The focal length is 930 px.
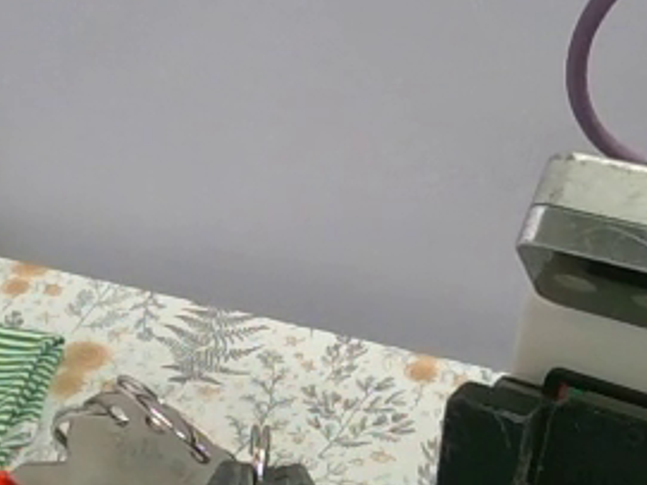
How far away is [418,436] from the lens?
748 millimetres

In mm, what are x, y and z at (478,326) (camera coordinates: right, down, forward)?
(145, 80, 880)

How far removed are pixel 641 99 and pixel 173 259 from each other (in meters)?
0.466

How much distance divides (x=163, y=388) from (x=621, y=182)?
25.09 inches

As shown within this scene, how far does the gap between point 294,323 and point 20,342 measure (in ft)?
0.914

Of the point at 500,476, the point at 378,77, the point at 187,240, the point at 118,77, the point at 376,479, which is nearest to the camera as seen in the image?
the point at 500,476

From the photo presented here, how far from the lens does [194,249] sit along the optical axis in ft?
3.088

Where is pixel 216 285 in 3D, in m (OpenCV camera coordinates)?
(-0.111, 0.045, 0.953)

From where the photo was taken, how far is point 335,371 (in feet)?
2.692

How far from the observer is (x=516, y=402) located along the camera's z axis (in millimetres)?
221

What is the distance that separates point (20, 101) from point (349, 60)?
13.49 inches

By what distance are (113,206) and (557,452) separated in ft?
2.564

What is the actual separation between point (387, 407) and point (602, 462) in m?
0.572

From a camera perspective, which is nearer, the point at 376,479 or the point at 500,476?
the point at 500,476

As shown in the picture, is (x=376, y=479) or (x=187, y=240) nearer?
(x=376, y=479)

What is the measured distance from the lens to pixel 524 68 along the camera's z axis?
763mm

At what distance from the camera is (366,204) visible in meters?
0.859

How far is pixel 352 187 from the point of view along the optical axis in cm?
85.6

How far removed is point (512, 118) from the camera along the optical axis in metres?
0.784

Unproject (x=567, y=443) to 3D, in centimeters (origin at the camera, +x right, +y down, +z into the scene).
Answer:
(5.8, 4.8, 21.9)

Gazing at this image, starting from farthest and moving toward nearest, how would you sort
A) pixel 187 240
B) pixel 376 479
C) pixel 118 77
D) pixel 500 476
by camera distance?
1. pixel 187 240
2. pixel 118 77
3. pixel 376 479
4. pixel 500 476

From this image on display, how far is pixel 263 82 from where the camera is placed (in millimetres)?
836
